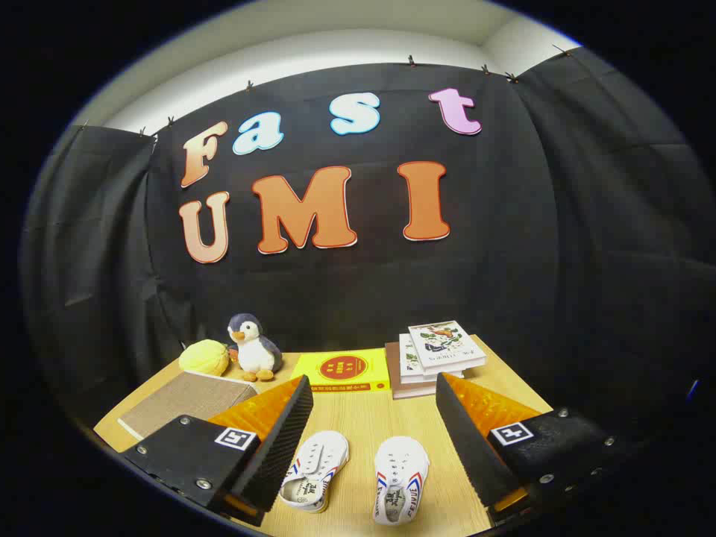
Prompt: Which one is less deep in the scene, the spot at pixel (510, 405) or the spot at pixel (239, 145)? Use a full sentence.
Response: Of the spot at pixel (239, 145) and the spot at pixel (510, 405), the one nearer the lens is the spot at pixel (510, 405).

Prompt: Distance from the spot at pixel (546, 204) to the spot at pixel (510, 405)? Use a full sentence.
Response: The spot at pixel (510, 405) and the spot at pixel (546, 204) are 35.7 in apart.

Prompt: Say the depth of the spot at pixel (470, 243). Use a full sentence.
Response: Measured from the camera, the spot at pixel (470, 243) is 30.9 in away.

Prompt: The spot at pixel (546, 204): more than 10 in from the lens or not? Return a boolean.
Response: True

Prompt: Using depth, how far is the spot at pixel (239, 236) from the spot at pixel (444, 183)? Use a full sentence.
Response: Between the spot at pixel (239, 236) and the spot at pixel (444, 183), the distance is 30.6 in.

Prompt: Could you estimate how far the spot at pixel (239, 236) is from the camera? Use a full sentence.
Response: In this image, the depth of the spot at pixel (239, 236) is roughly 33.3 in.

